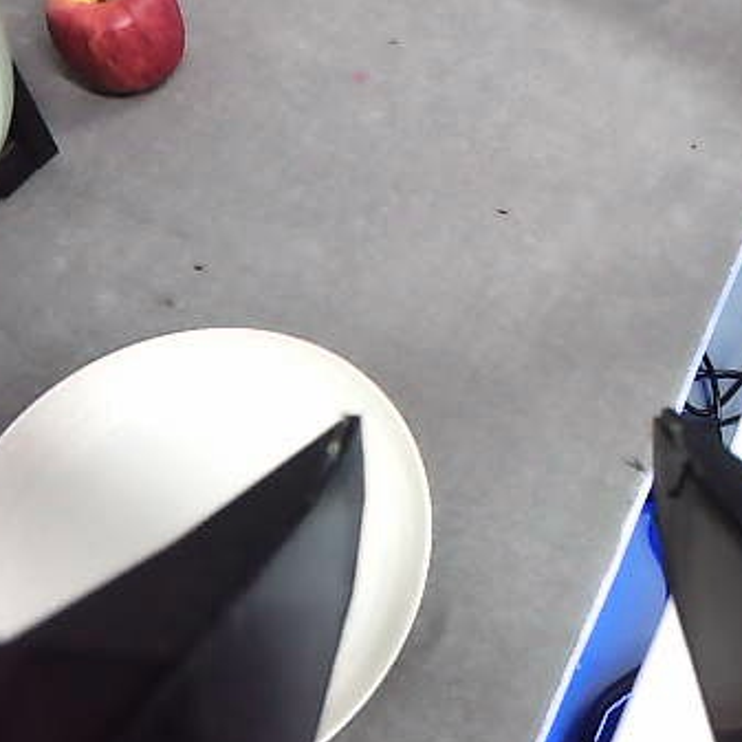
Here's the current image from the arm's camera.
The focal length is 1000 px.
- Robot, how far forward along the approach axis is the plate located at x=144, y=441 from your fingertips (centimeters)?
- 28.9 centimeters.
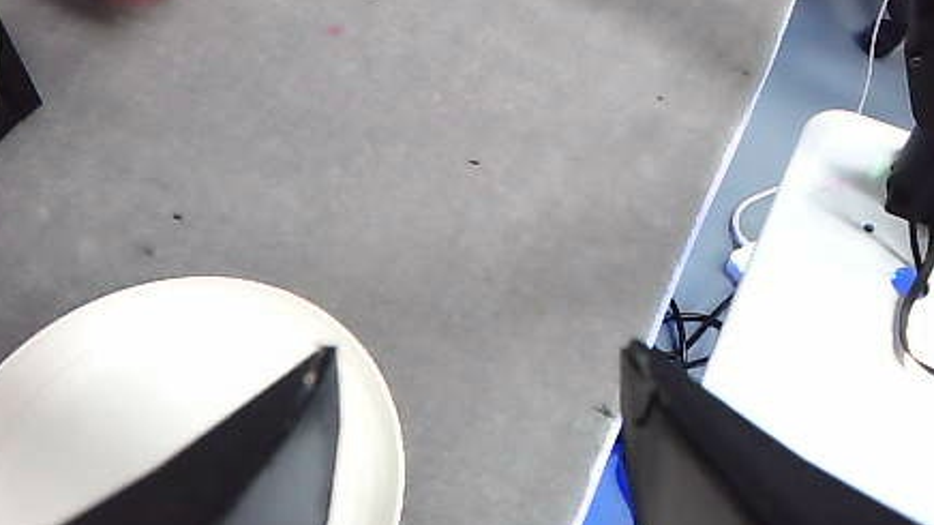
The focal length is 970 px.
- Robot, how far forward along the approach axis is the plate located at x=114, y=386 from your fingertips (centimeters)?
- 28.4 centimeters.
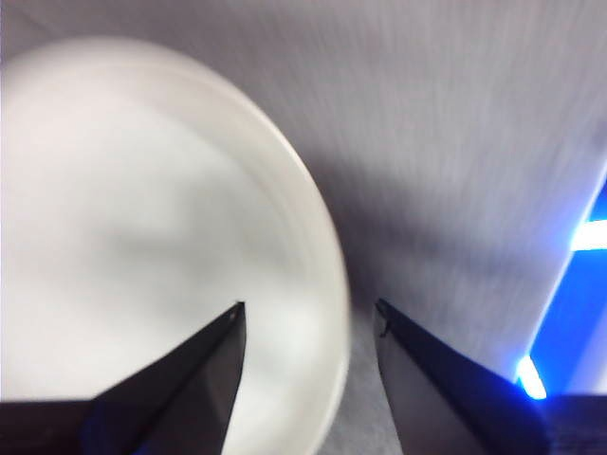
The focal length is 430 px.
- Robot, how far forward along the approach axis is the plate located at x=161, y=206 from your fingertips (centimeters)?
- 6.4 centimeters.
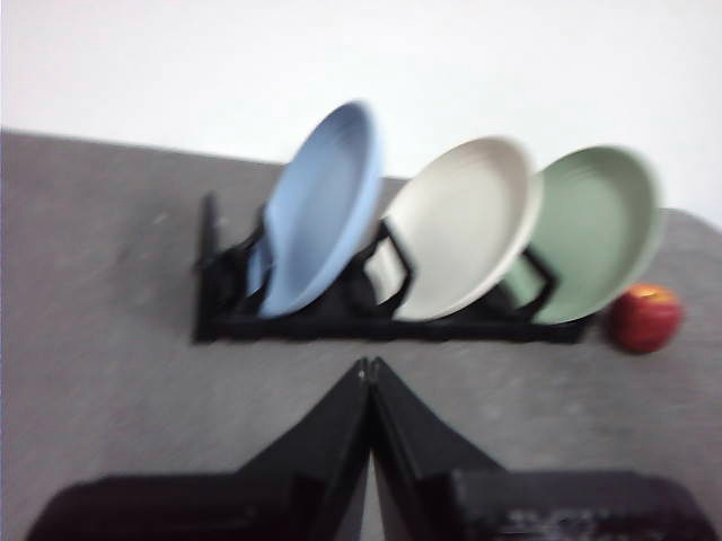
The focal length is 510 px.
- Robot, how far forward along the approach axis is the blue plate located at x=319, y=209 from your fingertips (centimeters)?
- 34.9 centimeters.
